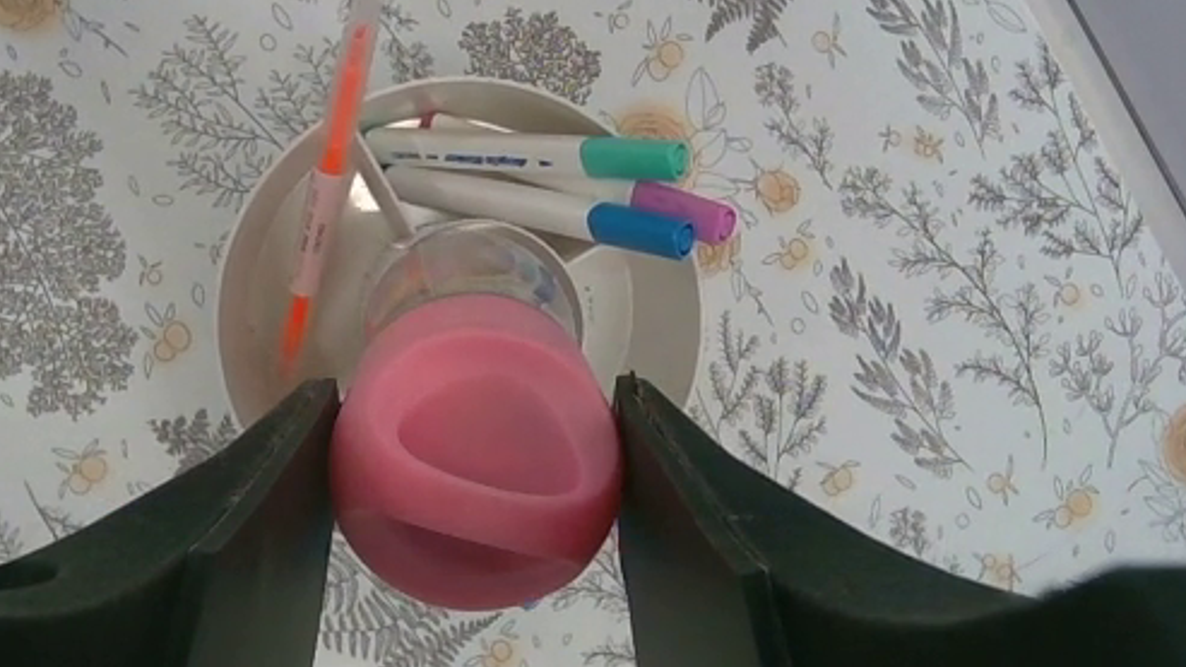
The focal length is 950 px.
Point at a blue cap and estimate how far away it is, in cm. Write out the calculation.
Location: (621, 227)
Edge pixels: (587, 219), (693, 241)
Size in pixels = √((693 - 587)² + (241 - 219)²) = 108 px
Actual size ≈ 3.2 cm
Depth = focal length × actual size / size in pixels = 950 × 3.2 / 108 = 28.1 cm
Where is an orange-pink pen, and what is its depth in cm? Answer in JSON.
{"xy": [328, 181], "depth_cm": 27.8}
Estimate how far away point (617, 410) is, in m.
0.144
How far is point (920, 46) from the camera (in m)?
0.402
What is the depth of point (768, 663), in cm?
6.6
